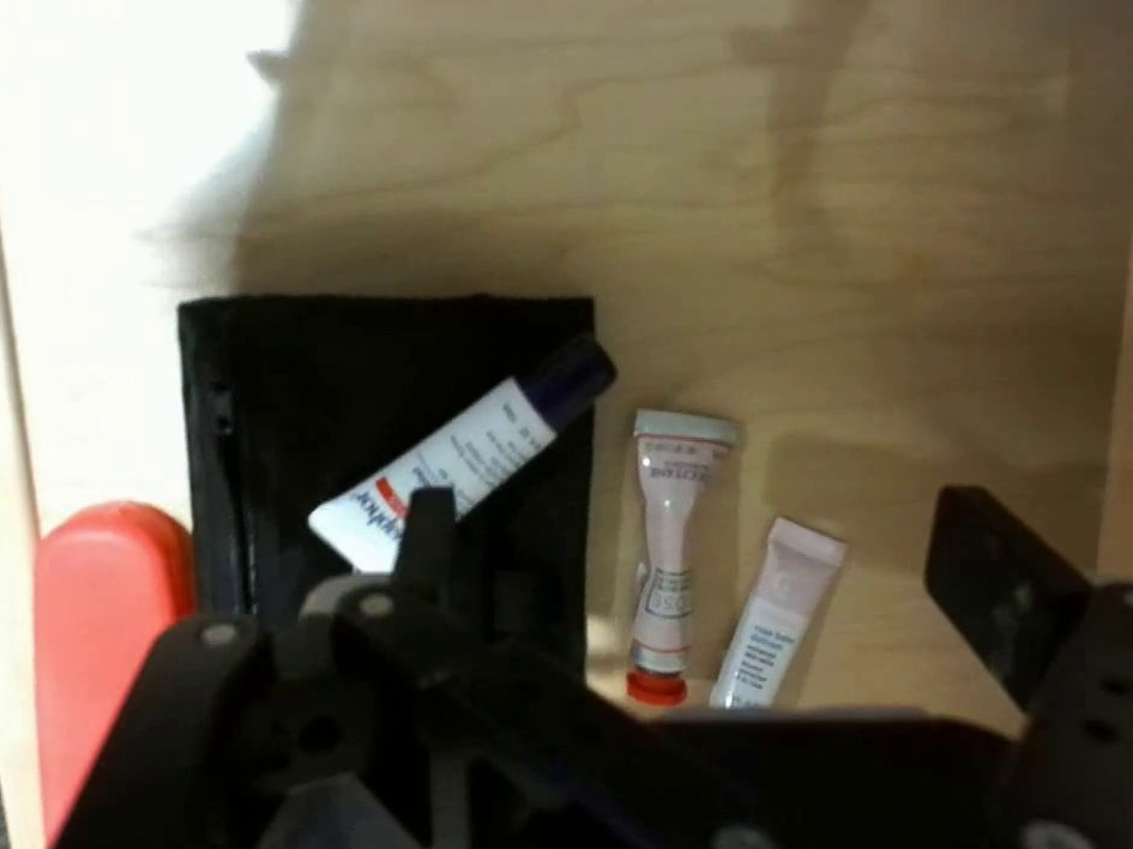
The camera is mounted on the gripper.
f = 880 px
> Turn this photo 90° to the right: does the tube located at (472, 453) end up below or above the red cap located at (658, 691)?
Above.
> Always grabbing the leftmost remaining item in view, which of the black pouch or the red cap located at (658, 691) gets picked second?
The red cap.
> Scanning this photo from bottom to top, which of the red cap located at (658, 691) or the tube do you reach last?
The tube.
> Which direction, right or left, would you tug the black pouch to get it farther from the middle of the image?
Left.
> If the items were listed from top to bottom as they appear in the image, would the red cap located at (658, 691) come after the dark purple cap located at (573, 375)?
Yes.
